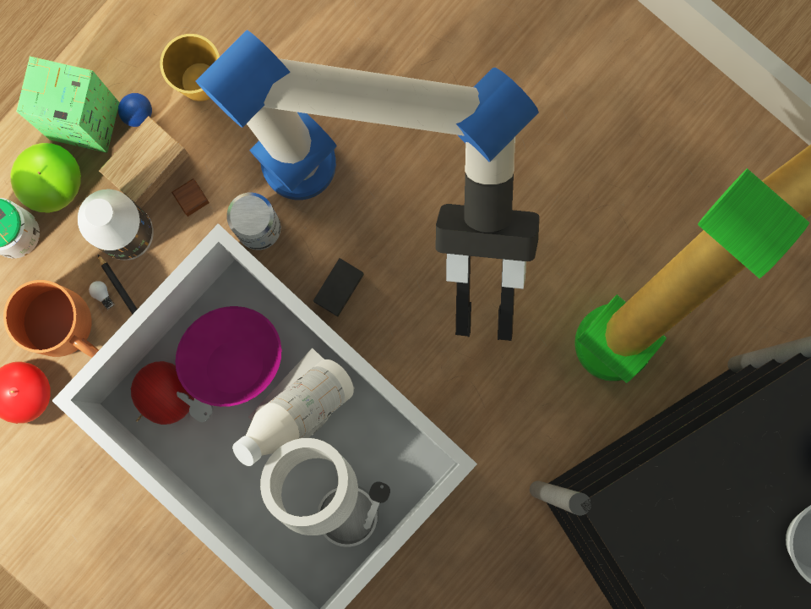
Question: Tell me how far into the scene the key at (377, 498) sits, measured from the camera. Round it. Tell me briefly.
Answer: Around 2.3 meters.

Question: Camera distance of the ball at (134, 109)? Round it. Tell me briefly.
Answer: Maybe 2.4 meters.

Question: Depth reading at the surface at (421, 460)? Round it. Tell me briefly.
Answer: Close to 2.4 meters.

Question: Depth reading at the block at (190, 197)? Round it. Tell me briefly.
Answer: Depth: 2.4 meters.

Question: Depth estimate for the surface at (557, 579), please. Round it. Tell me briefly.
Answer: Roughly 2.4 meters from the viewpoint.

